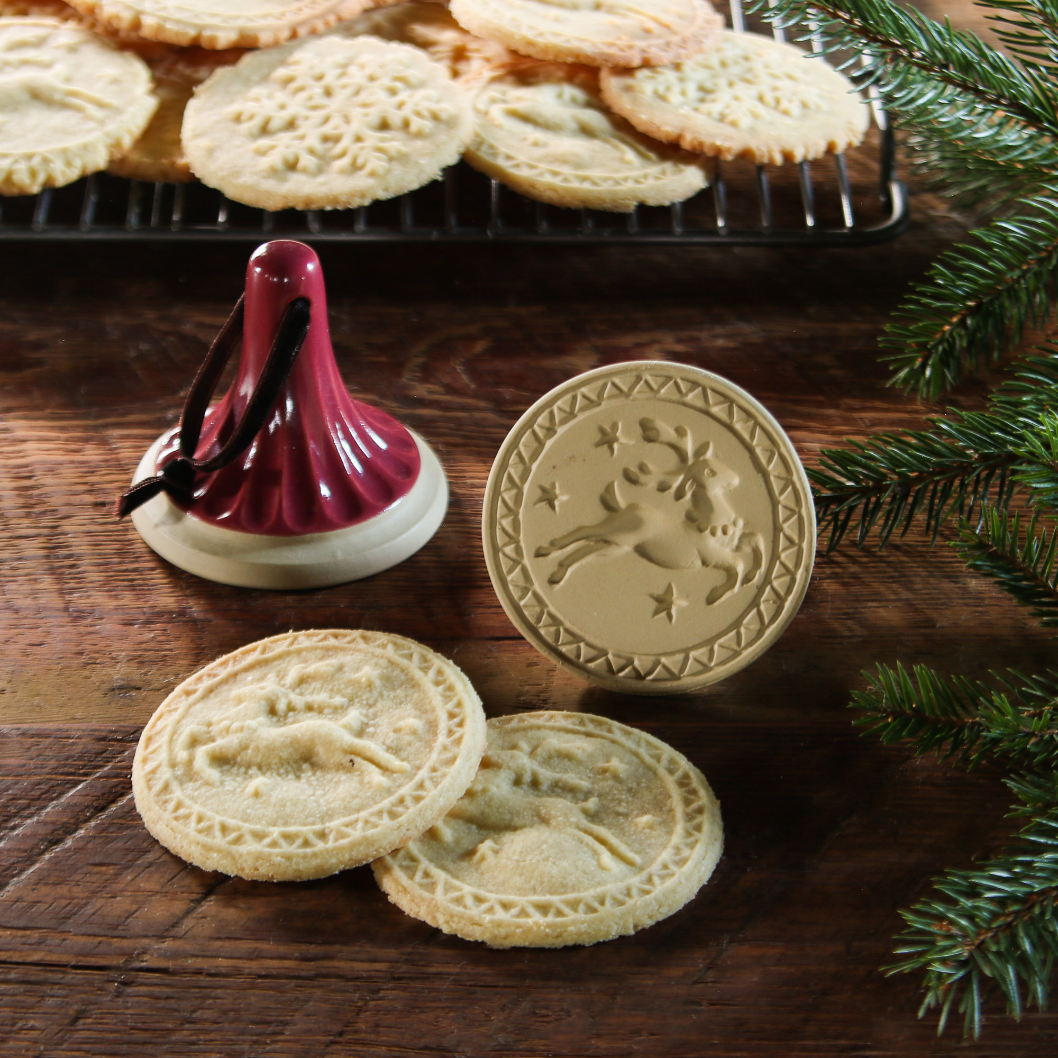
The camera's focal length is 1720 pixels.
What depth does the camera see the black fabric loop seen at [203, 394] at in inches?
16.5 inches
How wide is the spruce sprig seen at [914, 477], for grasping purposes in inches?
1.0 inches
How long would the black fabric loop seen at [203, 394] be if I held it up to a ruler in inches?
2.7 inches
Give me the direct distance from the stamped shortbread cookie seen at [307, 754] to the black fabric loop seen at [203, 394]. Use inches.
3.9 inches
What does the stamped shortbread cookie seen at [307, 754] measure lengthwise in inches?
3.0 inches
